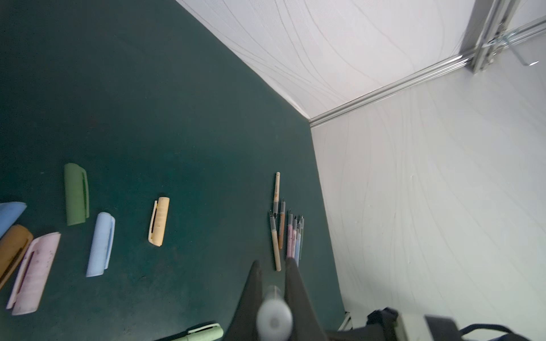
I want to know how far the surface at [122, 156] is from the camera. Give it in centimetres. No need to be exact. Looks like 24 centimetres.
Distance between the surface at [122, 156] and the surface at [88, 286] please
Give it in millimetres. It's about 135 millimetres.
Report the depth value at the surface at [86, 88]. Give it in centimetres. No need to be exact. 23 centimetres or so.
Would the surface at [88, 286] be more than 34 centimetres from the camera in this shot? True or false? false
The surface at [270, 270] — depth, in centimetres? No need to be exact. Approximately 41 centimetres.
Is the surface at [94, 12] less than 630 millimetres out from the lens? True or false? true
